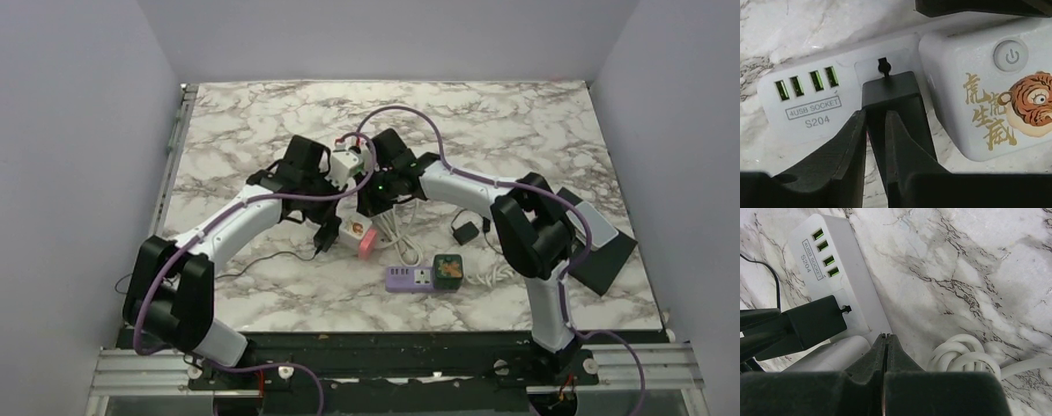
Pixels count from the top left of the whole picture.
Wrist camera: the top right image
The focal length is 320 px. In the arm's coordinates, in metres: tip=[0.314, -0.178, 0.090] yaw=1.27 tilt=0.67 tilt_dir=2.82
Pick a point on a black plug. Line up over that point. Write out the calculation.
Black plug: pixel (892, 91)
Where the gripper would land: (876, 116)
Offset right in the picture ≈ 0.008 m
Offset up in the picture ≈ 0.010 m
Picture right, in the arm's axes = (cos(yaw), sin(yaw)) = (cos(1.27), sin(1.27)) = (0.296, 0.955)
Picture up, in the arm's axes = (-sin(yaw), cos(yaw)) = (-0.955, 0.296)
Move = offset right × picture right + offset up × picture up = 0.008 × (0.296, 0.955) + 0.010 × (-0.955, 0.296) = (-0.007, 0.011) m
Goal = tip + move = (0.314, -0.178) + (-0.007, 0.011) = (0.307, -0.167) m
Distance to move = √((-0.007)² + 0.011²) = 0.013 m
Lined up to begin with (within 0.02 m)? 0.013 < 0.02, so yes
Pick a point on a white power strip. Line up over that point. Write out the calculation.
White power strip: pixel (811, 94)
Where the gripper would land: (876, 116)
Offset right in the picture ≈ -0.041 m
Offset up in the picture ≈ 0.000 m
Picture right, in the arm's axes = (cos(yaw), sin(yaw)) = (cos(1.27), sin(1.27)) = (0.296, 0.955)
Picture up, in the arm's axes = (-sin(yaw), cos(yaw)) = (-0.955, 0.296)
Move = offset right × picture right + offset up × picture up = -0.041 × (0.296, 0.955) + 0.000 × (-0.955, 0.296) = (-0.012, -0.039) m
Goal = tip + move = (0.314, -0.178) + (-0.012, -0.039) = (0.302, -0.217) m
Distance to move = √((-0.012)² + (-0.039)²) = 0.041 m
Lined up to begin with (within 0.02 m)? 0.041 ≥ 0.02, so no
